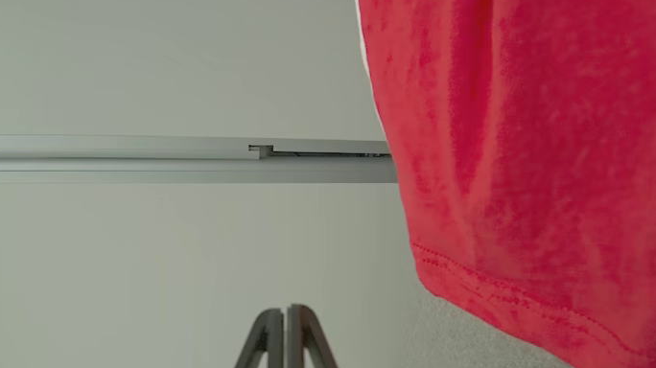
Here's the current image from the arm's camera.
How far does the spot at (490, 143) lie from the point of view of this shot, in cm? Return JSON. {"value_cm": 16.2}
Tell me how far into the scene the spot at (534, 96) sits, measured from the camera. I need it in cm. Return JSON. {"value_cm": 15.3}
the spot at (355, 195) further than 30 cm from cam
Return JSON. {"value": true}
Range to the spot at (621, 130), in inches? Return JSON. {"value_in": 5.2}
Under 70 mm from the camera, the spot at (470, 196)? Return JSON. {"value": false}
